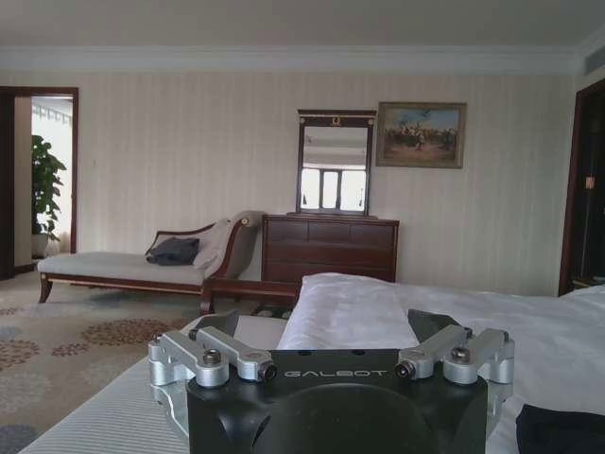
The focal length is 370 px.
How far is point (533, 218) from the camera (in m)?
3.474
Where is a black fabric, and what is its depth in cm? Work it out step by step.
Position in the image: (175, 251)
Edge pixels: (148, 251), (197, 251)
Span in pixels = 197 - 148 = 49 px
True span: about 44.1 cm
Distance = focal length * true span / span in pixels = 370 * 44.1 / 49 = 333.0 cm
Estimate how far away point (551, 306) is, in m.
1.415
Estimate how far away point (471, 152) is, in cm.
350.6
